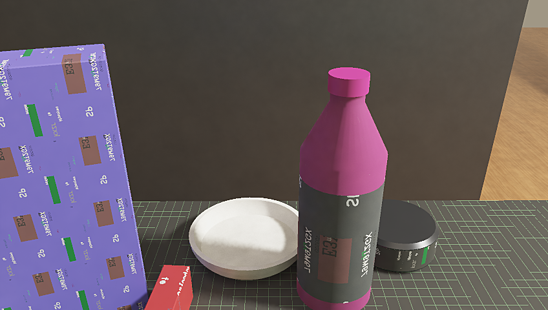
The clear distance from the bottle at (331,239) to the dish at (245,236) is 5 mm.
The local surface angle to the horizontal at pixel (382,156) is 63 deg.
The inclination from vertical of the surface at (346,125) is 27 deg.
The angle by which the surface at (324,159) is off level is 63 deg.
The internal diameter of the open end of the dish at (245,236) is 113 mm.
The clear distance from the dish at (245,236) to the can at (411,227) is 46 mm.
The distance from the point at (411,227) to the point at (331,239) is 128 mm.
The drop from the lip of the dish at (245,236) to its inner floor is 17 mm.
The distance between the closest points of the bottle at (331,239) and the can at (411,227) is 14 mm.
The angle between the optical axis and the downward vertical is 63 deg.
